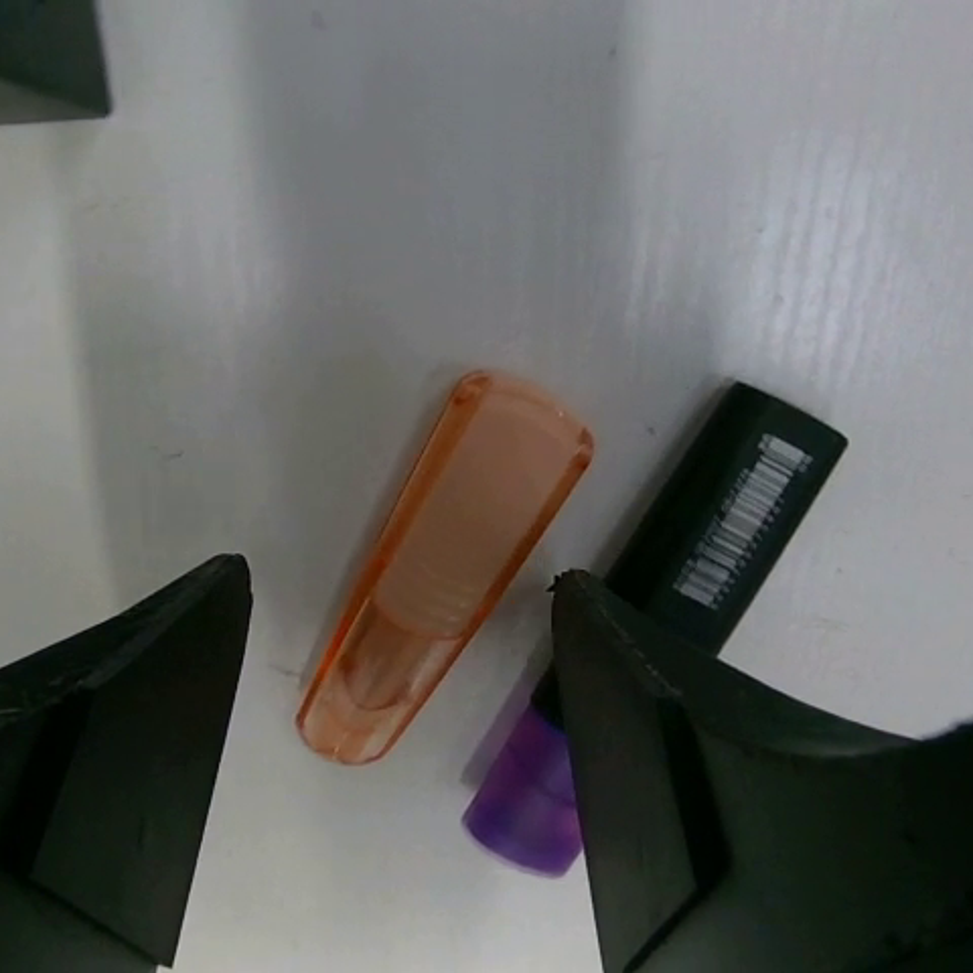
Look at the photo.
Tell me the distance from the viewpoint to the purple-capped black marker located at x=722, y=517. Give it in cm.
14.0 centimeters
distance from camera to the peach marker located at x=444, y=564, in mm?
143 millimeters
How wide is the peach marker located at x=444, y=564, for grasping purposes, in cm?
2.5 centimeters
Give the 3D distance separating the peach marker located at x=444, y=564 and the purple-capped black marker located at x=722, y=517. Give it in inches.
2.0 inches
